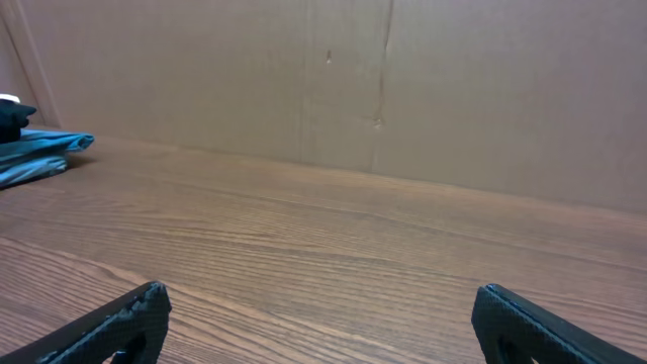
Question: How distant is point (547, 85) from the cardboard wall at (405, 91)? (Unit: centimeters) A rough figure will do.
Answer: 21cm

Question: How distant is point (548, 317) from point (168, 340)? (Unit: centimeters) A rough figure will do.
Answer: 31cm

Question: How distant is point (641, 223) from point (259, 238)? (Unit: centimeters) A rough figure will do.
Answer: 57cm

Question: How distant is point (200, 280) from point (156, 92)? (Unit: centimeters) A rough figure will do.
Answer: 52cm

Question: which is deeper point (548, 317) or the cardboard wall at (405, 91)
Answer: the cardboard wall at (405, 91)

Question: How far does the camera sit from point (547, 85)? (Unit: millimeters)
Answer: 499mm

